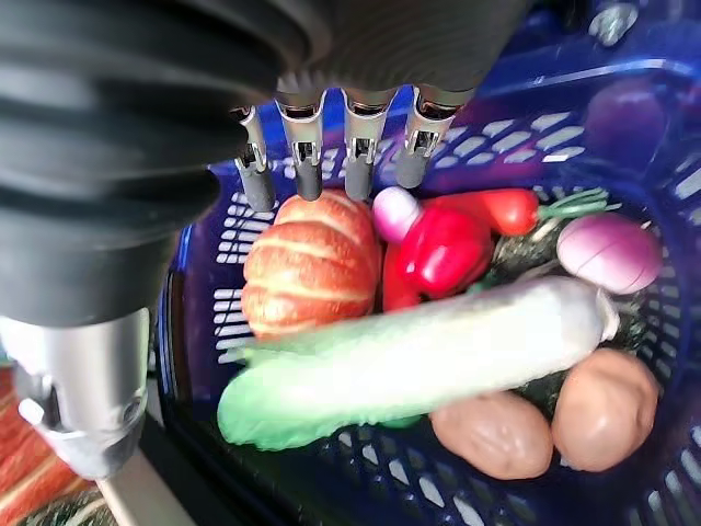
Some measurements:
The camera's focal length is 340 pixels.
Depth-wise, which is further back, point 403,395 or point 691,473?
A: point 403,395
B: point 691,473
A

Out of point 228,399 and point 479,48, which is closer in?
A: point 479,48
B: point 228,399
A

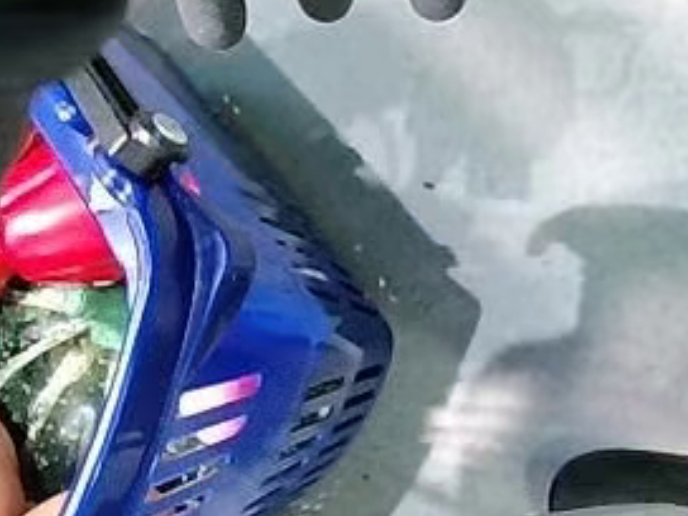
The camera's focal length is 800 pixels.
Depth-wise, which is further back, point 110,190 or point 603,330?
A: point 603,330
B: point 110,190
A

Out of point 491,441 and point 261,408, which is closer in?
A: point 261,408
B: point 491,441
A

